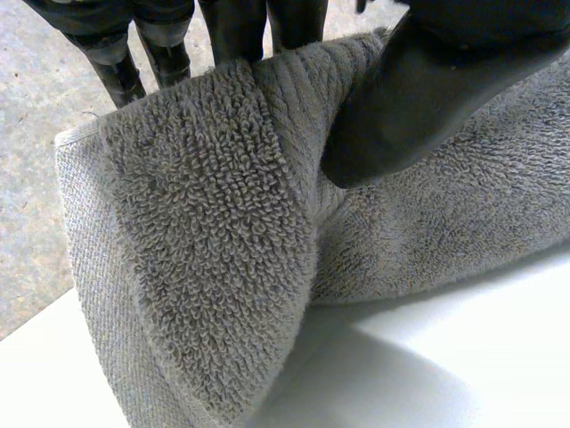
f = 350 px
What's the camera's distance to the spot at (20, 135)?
The depth is 53.9 centimeters.
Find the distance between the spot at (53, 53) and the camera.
The camera is 55.7 centimeters from the spot at (53, 53).
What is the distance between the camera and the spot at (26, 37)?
It's roughly 53.6 centimeters from the lens.
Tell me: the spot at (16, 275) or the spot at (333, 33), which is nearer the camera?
Should be the spot at (16, 275).
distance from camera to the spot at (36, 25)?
About 54.2 centimeters.
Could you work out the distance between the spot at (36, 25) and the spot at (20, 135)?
It comes to 17.3 centimeters.
